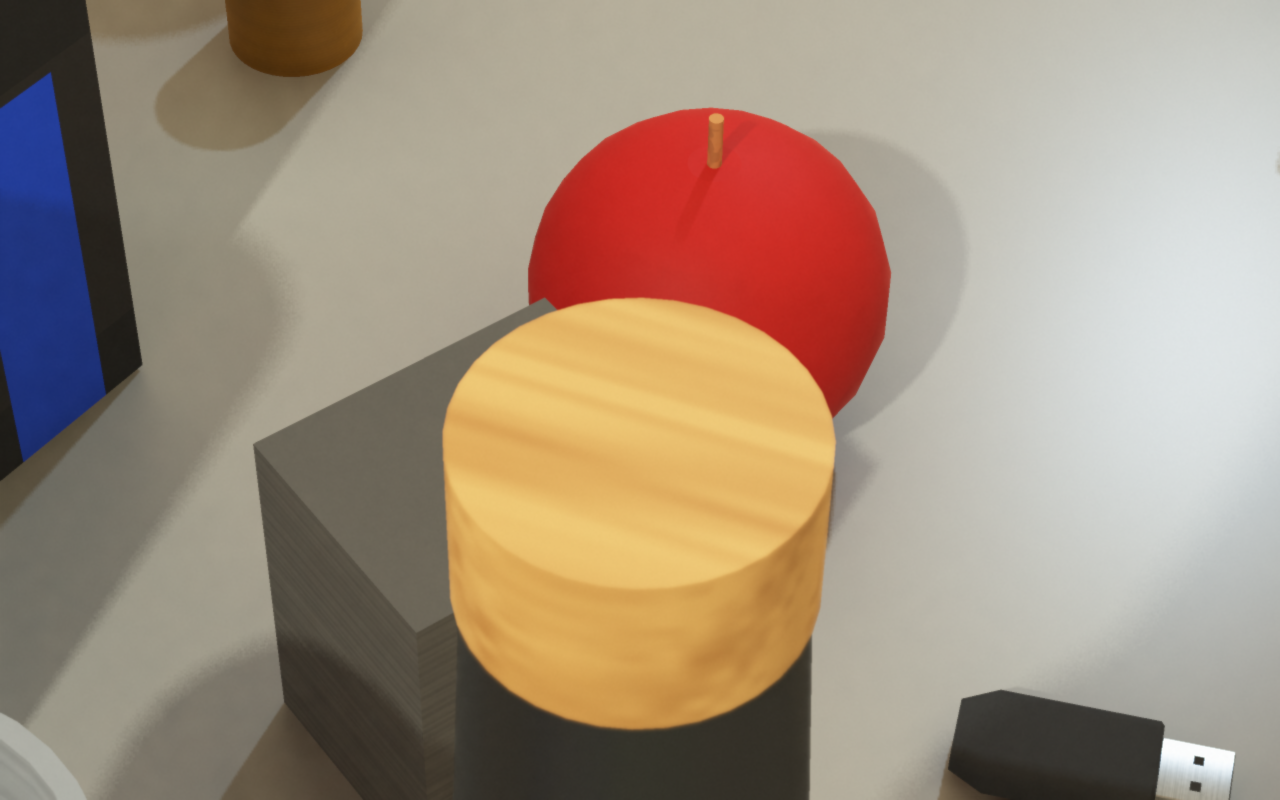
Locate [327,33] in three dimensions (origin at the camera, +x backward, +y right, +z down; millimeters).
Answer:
(-600, -63, -74)

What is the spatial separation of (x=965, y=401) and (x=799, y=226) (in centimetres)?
6.5

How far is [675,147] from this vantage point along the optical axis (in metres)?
0.506

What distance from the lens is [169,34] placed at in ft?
2.013

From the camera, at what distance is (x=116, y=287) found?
0.530 meters

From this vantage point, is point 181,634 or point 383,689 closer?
point 383,689

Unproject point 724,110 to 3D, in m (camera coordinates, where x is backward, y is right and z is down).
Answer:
(-0.519, 0.015, -0.051)

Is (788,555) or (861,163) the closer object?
(788,555)

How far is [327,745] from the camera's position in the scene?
0.487m

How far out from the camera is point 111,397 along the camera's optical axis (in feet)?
1.784

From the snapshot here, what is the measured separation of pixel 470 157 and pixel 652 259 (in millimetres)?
105

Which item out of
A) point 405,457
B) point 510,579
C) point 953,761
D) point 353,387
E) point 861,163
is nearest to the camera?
point 510,579

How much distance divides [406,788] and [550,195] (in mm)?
158

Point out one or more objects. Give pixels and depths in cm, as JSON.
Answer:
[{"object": "USB stick", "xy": [1078, 753], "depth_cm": 48.1}]

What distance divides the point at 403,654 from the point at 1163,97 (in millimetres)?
242

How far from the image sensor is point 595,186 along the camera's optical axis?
50.6 cm

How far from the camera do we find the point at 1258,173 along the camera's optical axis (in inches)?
23.21

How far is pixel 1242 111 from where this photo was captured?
60.2 centimetres
